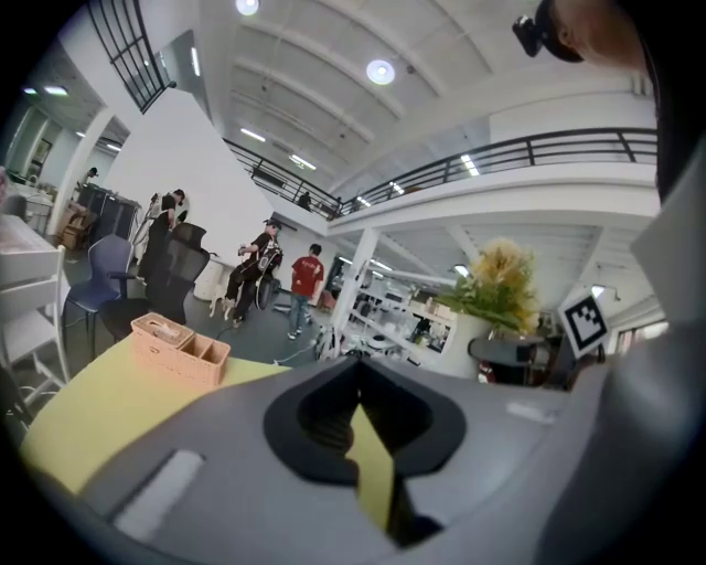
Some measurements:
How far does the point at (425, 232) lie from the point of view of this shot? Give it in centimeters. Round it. Around 308 centimeters
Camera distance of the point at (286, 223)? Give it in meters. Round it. Around 4.63 meters
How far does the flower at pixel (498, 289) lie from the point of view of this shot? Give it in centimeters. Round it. Around 17 centimeters
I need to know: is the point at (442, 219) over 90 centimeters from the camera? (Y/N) Y
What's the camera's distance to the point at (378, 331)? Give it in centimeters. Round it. Around 232 centimeters
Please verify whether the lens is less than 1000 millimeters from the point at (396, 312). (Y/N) N
